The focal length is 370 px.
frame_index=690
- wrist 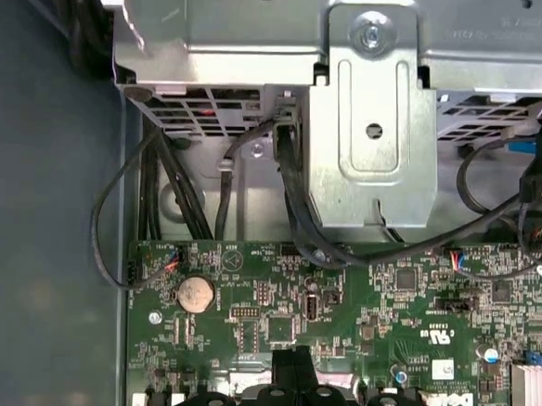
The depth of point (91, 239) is 17 cm.
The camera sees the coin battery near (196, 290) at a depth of 21 cm.
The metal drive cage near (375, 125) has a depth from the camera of 14 cm.
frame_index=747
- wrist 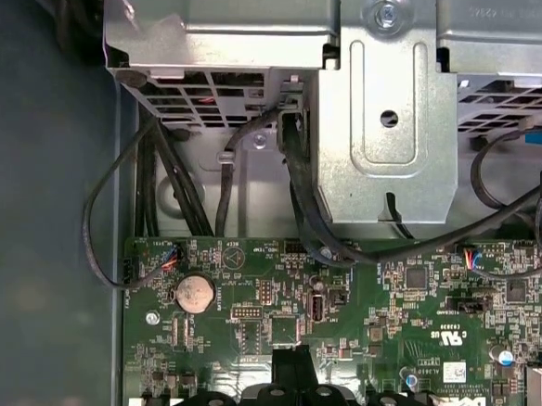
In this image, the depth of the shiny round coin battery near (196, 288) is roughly 20 cm.
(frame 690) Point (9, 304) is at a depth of 11 cm.
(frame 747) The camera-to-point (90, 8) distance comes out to 13 cm.
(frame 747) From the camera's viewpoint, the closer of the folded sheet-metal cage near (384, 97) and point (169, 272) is the folded sheet-metal cage near (384, 97).
